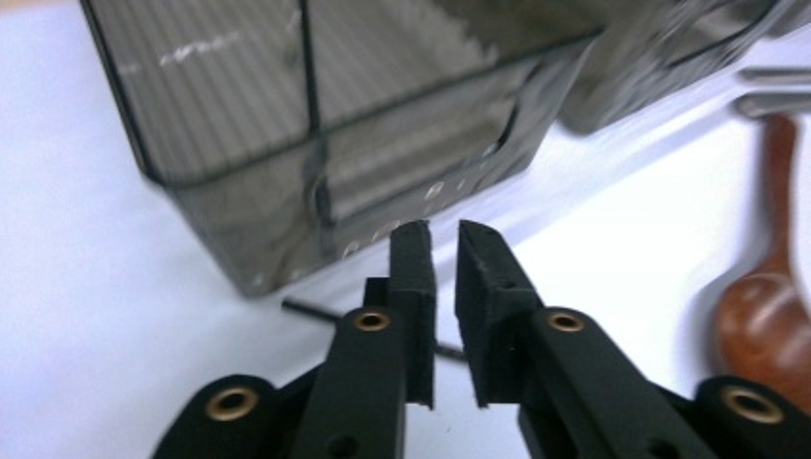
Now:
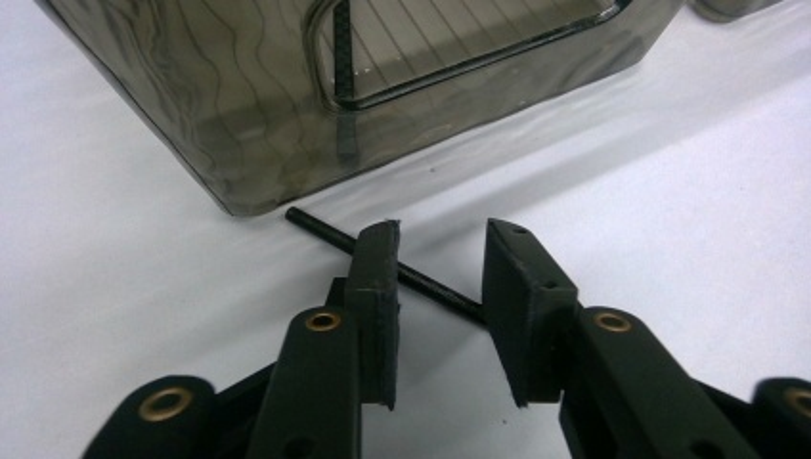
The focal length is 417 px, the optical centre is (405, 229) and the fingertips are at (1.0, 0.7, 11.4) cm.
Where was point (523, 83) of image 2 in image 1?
[449, 190]
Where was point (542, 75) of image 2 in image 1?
[462, 183]
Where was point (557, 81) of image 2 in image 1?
[472, 186]
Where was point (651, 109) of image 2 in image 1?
[539, 200]
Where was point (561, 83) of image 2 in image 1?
[474, 187]
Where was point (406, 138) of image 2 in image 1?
[369, 235]
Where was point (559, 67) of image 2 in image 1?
[470, 179]
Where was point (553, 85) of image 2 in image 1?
[469, 189]
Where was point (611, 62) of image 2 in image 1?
[507, 170]
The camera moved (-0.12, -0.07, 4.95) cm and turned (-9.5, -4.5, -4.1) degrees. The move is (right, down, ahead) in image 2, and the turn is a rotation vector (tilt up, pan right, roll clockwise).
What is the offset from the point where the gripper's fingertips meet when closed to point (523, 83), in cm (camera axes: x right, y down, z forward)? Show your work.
In image 1: (449, 190)
Lens distortion: small
Corrected for the turn = (449, 190) rotated by (9.5, 4.5, 4.1) degrees = (490, 122)
Parallax in y = 122 − 83 = 39 px
Pixels from centre = 122 − 229 = -107 px
Depth = (focal length × move down − pixels from centre × move ahead) ÷ parallax = (417 × (-0.07) − (-107) × 4.95) ÷ 39 = (-29.19 − (-529.65)) ÷ 39 = 500.46 ÷ 39 = 12.8 cm
Right of the camera = (x − centre x) × depth ÷ focal length = (523 − 405) × 12.8 ÷ 417 = 3.6 cm
Down from the camera = (y − centre y) × depth ÷ focal length = (83 − 229) × 12.8 ÷ 417 = -4.5 cm
From the fingertips = (right, down, depth) − fingertips = (3.6, -4.5, 12.8) − (1.0, 0.7, 11.4) = (2.6, -5.2, 1.4) cm
Between the fingers? no
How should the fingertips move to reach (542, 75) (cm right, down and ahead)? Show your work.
In image 1: (462, 183)
Lens distortion: small
Corrected for the turn = (462, 183) rotated by (9.5, 4.5, 4.1) degrees = (504, 116)
Parallax in y = 116 − 75 = 41 px
Pixels from centre = 116 − 229 = -113 px
Depth = (focal length × move down − pixels from centre × move ahead) ÷ parallax = (417 × (-0.07) − (-113) × 4.95) ÷ 41 = (-29.19 − (-559.35)) ÷ 41 = 530.16 ÷ 41 = 12.9 cm
Right of the camera = (x − centre x) × depth ÷ focal length = (542 − 405) × 12.9 ÷ 417 = 4.2 cm
Down from the camera = (y − centre y) × depth ÷ focal length = (75 − 229) × 12.9 ÷ 417 = -4.8 cm
From the fingertips = (right, down, depth) − fingertips = (4.2, -4.8, 12.9) − (1.0, 0.7, 11.4) = (3.2, -5.5, 1.5) cm
Between the fingers? no
